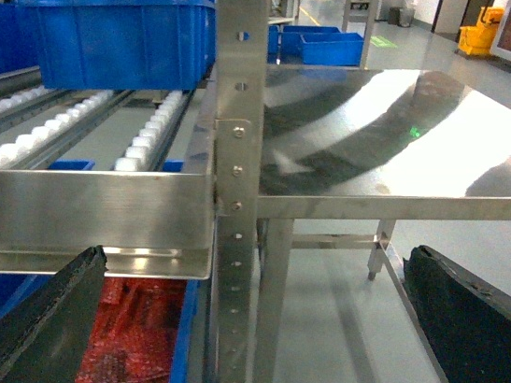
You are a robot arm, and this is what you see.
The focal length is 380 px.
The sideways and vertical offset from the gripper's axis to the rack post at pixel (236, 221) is 0.01m to the right and 0.22m down.
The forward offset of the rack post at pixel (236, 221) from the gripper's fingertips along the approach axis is 0.30m.
